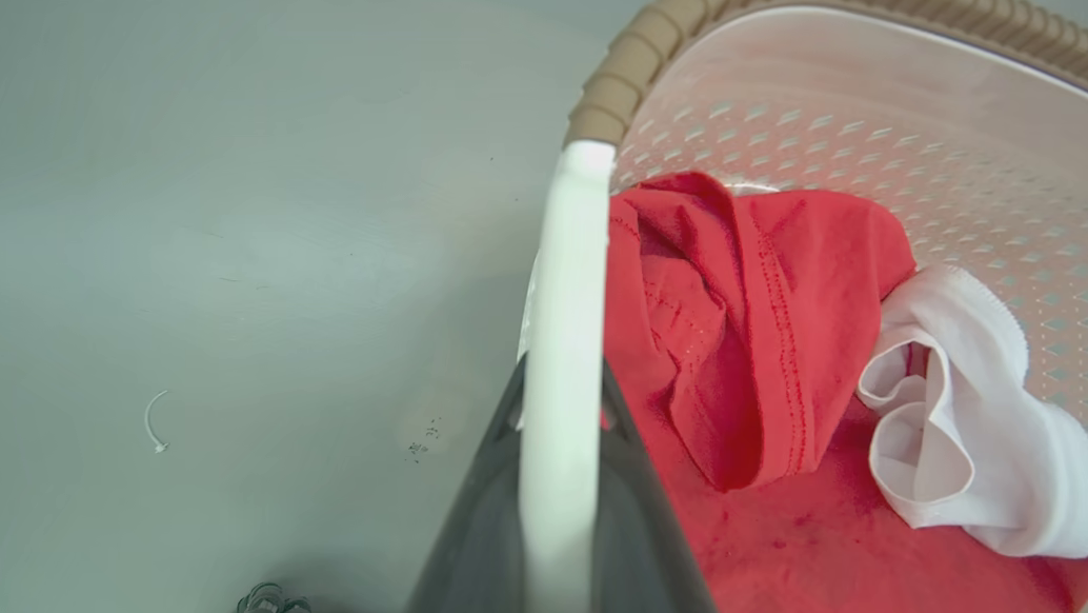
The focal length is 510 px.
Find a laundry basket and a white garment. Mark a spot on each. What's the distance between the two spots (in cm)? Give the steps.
Laundry basket: at (935, 104), depth: about 16.0 cm
White garment: at (975, 450), depth: about 18.0 cm
Difference across the image: about 11.9 cm
Depth difference = 18.0 - 16.0 = 2.0 cm
Distance = sqrt(difference across the image^2 + depth difference^2) = sqrt(11.9^2 + 2.0^2) = 12.1 cm
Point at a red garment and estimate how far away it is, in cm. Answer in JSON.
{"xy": [754, 386], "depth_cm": 16.7}
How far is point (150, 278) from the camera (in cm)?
31.5
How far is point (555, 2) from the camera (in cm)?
34.6
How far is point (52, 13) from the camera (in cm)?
28.6
